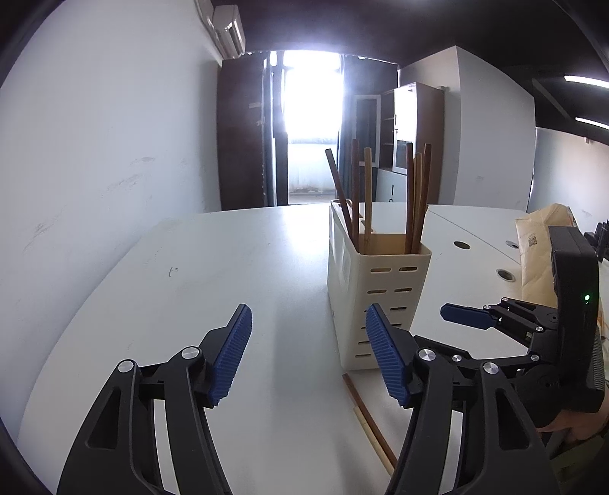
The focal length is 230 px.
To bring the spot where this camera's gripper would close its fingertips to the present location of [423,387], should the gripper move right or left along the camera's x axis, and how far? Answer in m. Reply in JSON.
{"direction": "right", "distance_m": 0.038}

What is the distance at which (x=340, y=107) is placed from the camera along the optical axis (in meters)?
2.465

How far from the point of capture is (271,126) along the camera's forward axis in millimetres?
2572

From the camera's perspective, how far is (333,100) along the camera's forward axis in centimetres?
253.2

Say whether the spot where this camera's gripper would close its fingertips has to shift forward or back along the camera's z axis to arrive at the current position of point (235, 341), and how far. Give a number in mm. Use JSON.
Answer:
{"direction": "back", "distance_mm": 37}

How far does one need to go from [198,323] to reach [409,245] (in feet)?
1.037

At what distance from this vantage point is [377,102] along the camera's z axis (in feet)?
7.544

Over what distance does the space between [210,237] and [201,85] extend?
1318 mm

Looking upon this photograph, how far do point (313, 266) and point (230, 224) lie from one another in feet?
1.198

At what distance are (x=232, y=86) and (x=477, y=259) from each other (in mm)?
2092

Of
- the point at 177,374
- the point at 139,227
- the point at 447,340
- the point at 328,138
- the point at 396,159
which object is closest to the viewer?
the point at 177,374

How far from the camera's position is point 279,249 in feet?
1.812

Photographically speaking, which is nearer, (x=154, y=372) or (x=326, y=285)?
(x=154, y=372)

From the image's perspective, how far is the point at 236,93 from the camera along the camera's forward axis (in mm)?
1592

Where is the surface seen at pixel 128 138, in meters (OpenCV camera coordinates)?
(-0.609, -0.385, 0.549)

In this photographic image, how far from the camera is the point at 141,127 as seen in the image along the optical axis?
2.019 ft

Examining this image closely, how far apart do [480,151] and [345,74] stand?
1.820 meters

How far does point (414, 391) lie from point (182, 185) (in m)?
1.324

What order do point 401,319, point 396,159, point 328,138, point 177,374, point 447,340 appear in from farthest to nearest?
1. point 328,138
2. point 396,159
3. point 447,340
4. point 401,319
5. point 177,374

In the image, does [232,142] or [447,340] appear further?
[232,142]

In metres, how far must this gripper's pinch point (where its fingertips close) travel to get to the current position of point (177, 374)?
0.082

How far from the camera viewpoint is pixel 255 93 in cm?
161.9

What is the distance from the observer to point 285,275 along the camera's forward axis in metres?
0.455

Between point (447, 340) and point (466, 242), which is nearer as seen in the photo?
point (447, 340)

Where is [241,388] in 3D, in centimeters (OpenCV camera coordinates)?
(-7.8, 16.3, 23.5)

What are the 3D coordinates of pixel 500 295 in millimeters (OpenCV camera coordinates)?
(405, 92, 359)

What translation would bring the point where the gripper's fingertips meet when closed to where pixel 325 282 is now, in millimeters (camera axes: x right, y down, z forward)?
(34, 24, 304)
